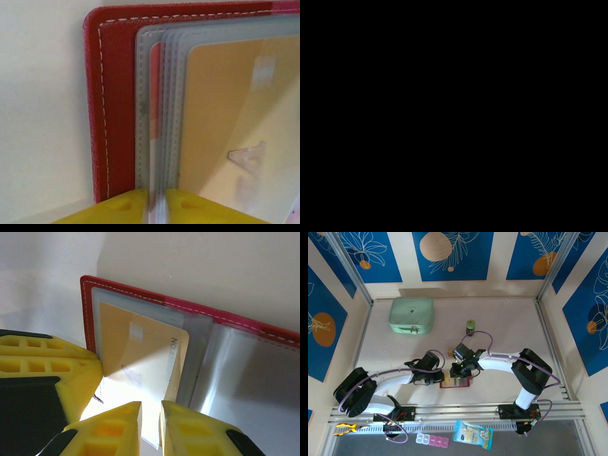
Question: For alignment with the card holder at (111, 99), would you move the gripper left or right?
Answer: left

